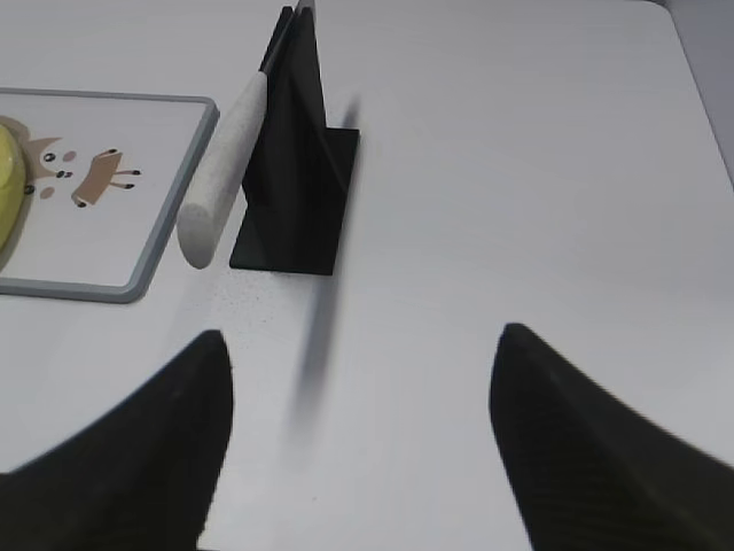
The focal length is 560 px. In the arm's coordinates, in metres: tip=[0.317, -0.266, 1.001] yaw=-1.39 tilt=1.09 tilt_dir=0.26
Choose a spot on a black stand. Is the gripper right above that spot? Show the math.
Black stand: at (299, 172)
Spot straight below the gripper: below the picture
Error right in the picture ≈ -0.066 m
Error up in the picture ≈ 0.240 m
Picture right, in the arm's axes = (cos(yaw), sin(yaw)) = (cos(-1.39), sin(-1.39)) = (0.180, -0.984)
Picture up, in the arm's axes = (-sin(yaw), cos(yaw)) = (0.984, 0.180)
Move = error right × picture right + error up × picture up = -0.066 × (0.180, -0.984) + 0.240 × (0.984, 0.180) = (0.224, 0.108) m
Target = tip + move = (0.317, -0.266) + (0.224, 0.108) = (0.541, -0.158) m
Length of the move = √(0.224² + 0.108²) = 0.249 m
Lined up (within 0.02 m)? 0.249 ≥ 0.02, so no
